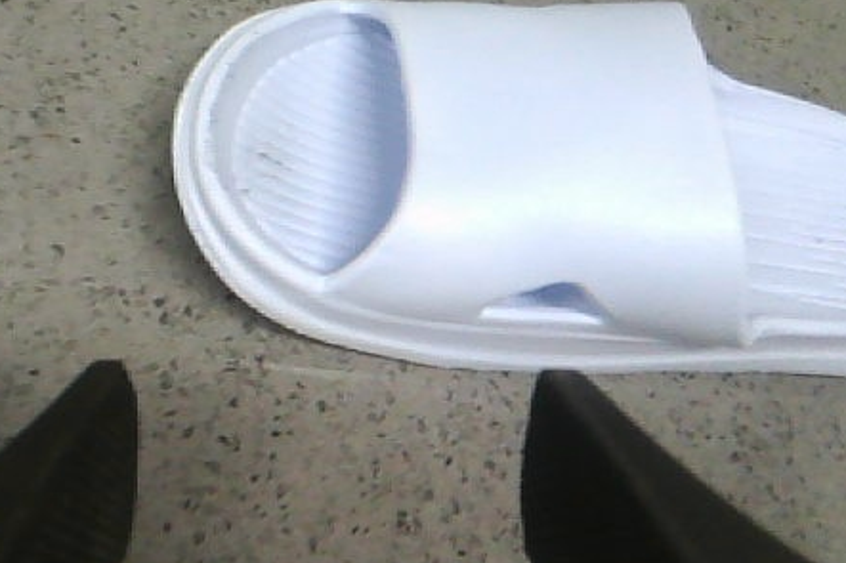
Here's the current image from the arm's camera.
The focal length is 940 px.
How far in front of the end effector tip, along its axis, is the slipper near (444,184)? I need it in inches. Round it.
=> 4
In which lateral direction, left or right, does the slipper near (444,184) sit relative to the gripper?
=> right
